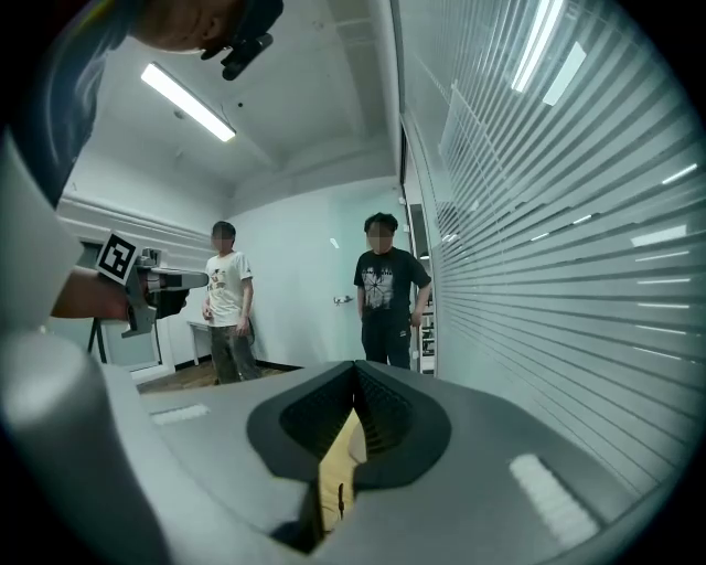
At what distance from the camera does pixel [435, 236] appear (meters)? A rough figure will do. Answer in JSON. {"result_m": 0.76}
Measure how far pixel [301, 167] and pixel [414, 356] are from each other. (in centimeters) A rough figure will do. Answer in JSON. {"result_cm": 301}
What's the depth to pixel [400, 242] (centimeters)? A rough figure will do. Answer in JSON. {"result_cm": 172}
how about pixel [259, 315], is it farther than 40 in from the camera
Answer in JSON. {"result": true}
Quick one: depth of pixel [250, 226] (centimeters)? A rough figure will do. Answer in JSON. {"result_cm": 232}
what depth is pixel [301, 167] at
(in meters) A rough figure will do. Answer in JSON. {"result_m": 2.23}
